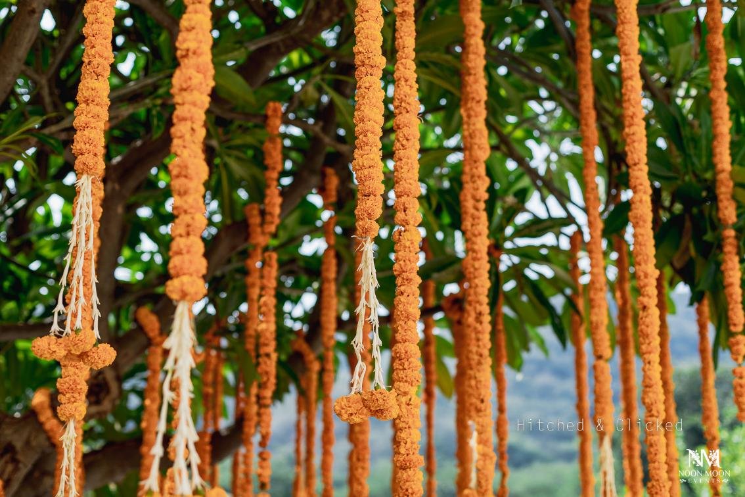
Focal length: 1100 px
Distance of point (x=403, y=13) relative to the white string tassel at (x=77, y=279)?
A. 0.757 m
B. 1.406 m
A
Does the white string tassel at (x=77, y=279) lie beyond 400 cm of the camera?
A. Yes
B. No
B
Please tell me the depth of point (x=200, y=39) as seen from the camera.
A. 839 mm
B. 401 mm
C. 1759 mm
C
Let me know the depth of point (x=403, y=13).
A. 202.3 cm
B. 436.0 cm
A
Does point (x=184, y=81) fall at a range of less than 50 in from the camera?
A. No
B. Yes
A
